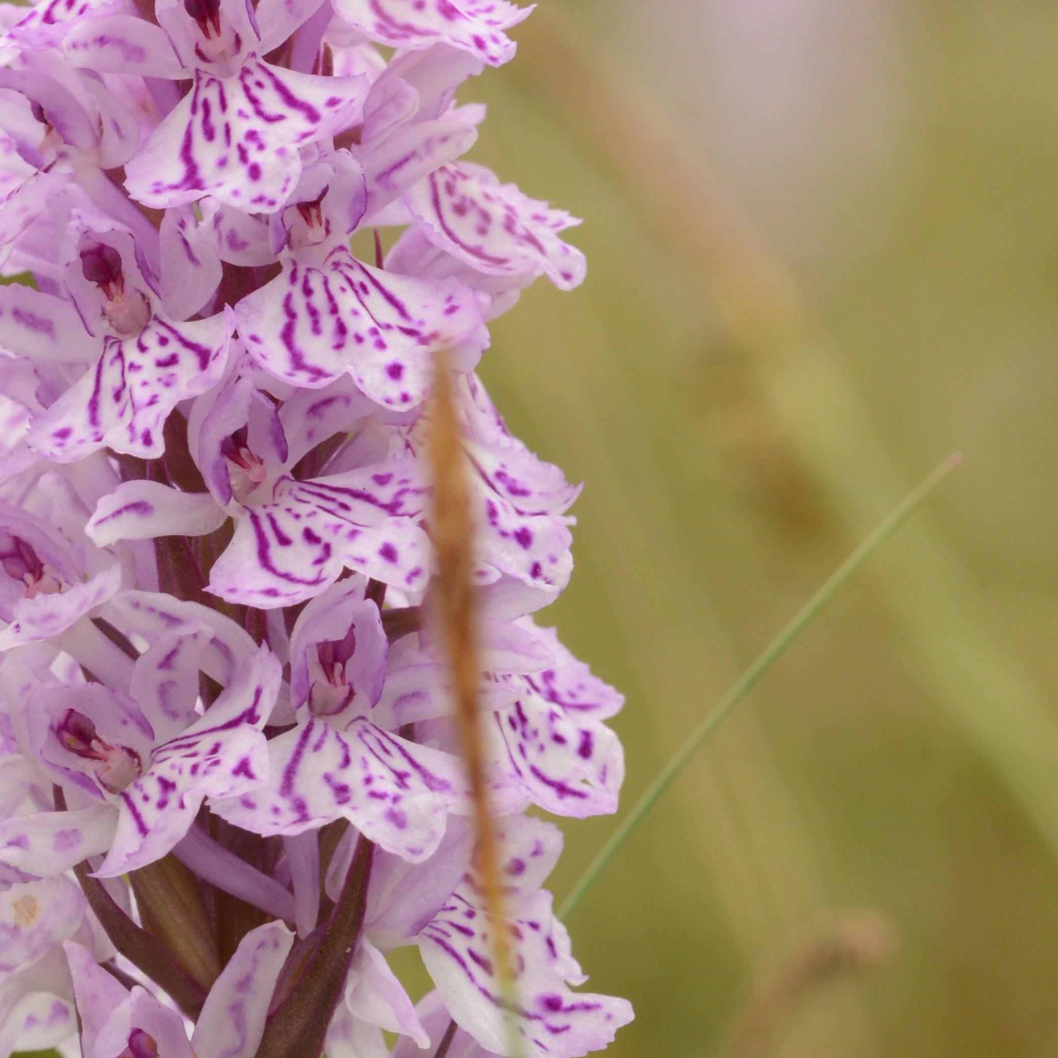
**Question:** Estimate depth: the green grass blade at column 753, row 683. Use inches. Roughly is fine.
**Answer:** Around 7 inches.

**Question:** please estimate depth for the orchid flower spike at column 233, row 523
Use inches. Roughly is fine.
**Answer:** That's 7 inches.

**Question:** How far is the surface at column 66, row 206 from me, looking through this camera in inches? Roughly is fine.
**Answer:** The surface at column 66, row 206 sits about 7 inches away.

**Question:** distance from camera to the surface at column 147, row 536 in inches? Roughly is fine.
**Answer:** 7 inches.

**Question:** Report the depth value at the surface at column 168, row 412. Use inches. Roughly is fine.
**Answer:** I'd say 7 inches.

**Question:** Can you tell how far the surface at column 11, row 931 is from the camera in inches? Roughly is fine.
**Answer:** Roughly 7 inches from the viewpoint.

